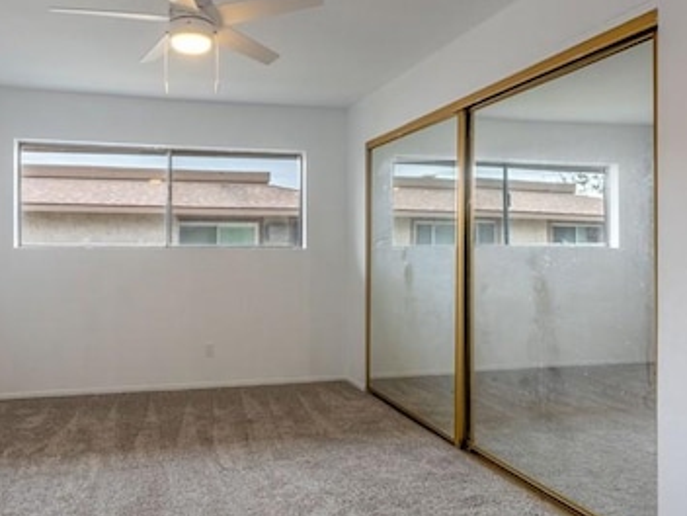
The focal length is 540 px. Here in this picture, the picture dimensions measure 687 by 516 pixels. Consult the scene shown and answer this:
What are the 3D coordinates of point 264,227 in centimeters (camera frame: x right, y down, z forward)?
(-76, -28, 499)

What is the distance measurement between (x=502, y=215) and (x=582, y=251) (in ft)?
1.89

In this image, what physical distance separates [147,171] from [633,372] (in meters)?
3.87

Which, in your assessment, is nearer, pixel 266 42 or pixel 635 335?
pixel 635 335

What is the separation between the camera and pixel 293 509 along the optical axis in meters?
2.60

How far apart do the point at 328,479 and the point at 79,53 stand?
3120 millimetres

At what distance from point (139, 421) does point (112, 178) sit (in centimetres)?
213

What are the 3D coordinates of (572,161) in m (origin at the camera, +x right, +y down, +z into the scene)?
(1.10, -0.48, 2.86)

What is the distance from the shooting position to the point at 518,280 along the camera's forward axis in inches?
127

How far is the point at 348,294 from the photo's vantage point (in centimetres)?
518

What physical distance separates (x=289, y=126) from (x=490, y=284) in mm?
2511

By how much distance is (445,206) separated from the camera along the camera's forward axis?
3770mm

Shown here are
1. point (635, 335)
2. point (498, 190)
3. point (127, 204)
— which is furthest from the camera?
point (127, 204)

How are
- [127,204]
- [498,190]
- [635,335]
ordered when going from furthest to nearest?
[127,204] > [498,190] > [635,335]

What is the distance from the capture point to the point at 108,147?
14.8ft

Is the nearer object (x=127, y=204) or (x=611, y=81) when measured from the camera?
(x=611, y=81)

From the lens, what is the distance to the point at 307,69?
13.0 feet

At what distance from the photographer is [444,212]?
12.4 ft

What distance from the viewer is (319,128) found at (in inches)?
201

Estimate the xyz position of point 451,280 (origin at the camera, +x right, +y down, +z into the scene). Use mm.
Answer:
(683, 149, 3694)

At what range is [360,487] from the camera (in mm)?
2893

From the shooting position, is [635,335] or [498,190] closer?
[635,335]

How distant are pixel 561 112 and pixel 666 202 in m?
0.81
